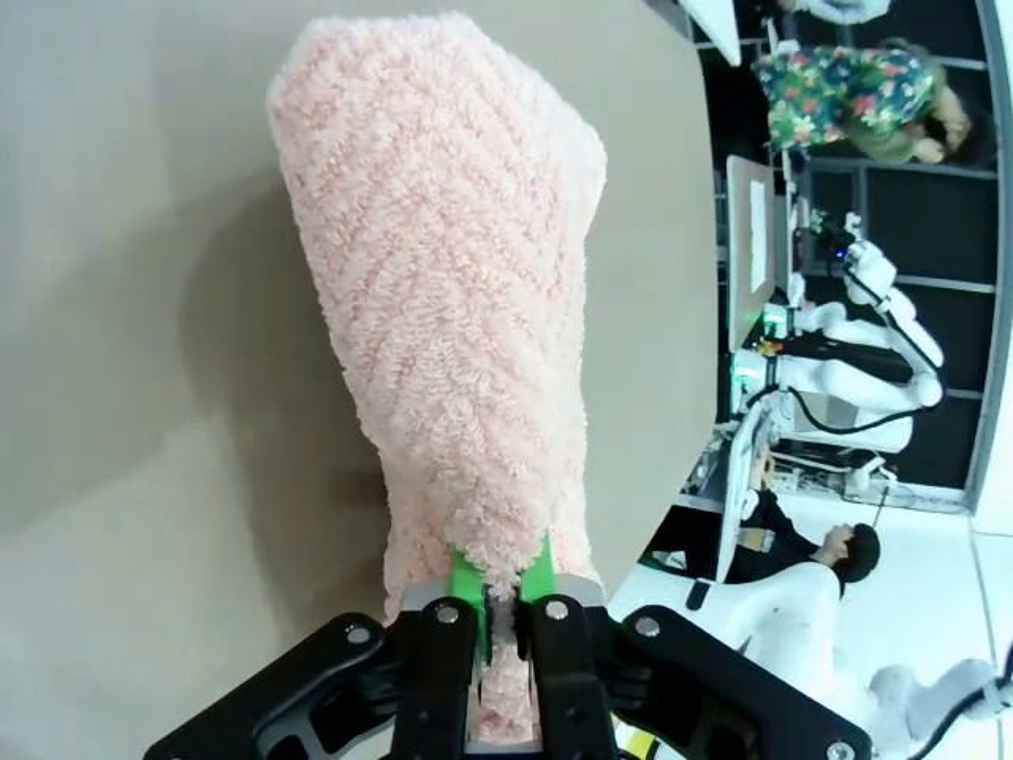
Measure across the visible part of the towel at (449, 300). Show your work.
True span ≈ 6.0 cm
Endpoints: (330, 329), (583, 269)
Span in pixels = √((583 - 330)² + (329 - 269)²) = 260 px
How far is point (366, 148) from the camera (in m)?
0.111
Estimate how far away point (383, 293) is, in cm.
11.8
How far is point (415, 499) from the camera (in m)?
0.133
